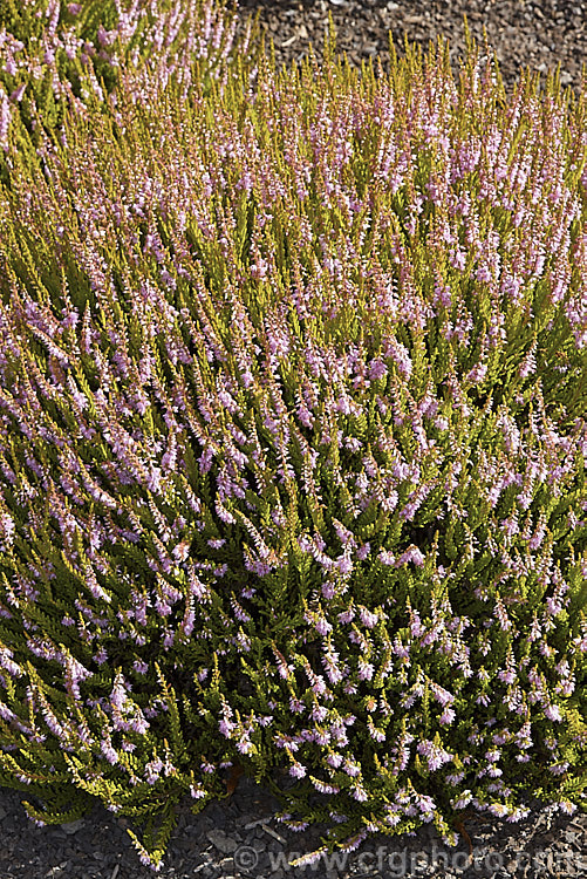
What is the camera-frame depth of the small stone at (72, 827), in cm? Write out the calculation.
Edges: (60, 829), (84, 821)
Real span across the view ~ 7.7 cm
Span in pixels = sqrt((84 - 60)**2 + (829 - 821)**2) = 25 px
Focal length ~ 900 px
Depth = focal length * real span / span in pixels = 900 * 7.7 / 25 = 277.2 cm
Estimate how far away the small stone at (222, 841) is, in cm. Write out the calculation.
Edges: (208, 832), (235, 852)
Real span across the view ~ 9.6 cm
Span in pixels = sqrt((235 - 208)**2 + (852 - 832)**2) = 34 px
Depth = focal length * real span / span in pixels = 900 * 9.6 / 34 = 254.1 cm
